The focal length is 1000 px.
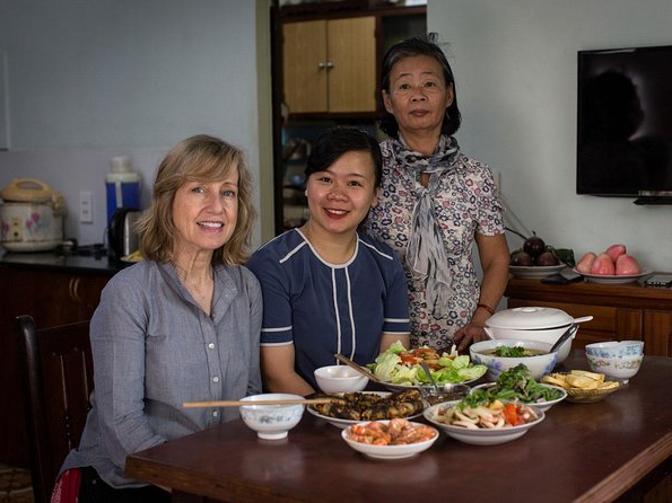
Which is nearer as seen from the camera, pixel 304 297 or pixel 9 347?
pixel 304 297

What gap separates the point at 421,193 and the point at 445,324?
39 cm

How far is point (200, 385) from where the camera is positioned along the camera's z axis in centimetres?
210

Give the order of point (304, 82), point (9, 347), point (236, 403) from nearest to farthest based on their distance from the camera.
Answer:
point (236, 403) < point (9, 347) < point (304, 82)

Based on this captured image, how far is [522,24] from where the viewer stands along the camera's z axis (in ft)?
12.6

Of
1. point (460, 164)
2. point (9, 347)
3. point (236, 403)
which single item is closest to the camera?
point (236, 403)

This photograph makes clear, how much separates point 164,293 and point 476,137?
7.11 feet

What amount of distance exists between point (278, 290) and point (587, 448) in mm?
870

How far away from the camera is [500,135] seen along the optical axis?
12.9 feet

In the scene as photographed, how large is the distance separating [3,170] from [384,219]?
2.75m

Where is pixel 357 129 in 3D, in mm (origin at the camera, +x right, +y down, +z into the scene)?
(53, -303, 2472)

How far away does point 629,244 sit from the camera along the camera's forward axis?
12.3 feet

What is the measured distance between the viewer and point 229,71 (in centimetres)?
423

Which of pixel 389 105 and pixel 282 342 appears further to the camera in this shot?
pixel 389 105

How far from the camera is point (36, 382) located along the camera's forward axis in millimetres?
2140

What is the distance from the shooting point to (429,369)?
2.09m

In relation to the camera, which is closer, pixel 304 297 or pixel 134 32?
pixel 304 297

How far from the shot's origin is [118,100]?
15.0 feet

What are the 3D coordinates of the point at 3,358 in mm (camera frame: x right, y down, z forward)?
(-1400, 450, 4235)

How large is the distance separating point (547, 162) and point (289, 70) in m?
2.92

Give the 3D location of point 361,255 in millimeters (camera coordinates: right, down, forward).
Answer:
(65, 10, 2486)

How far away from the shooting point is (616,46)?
12.1 feet

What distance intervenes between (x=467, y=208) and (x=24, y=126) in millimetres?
2785
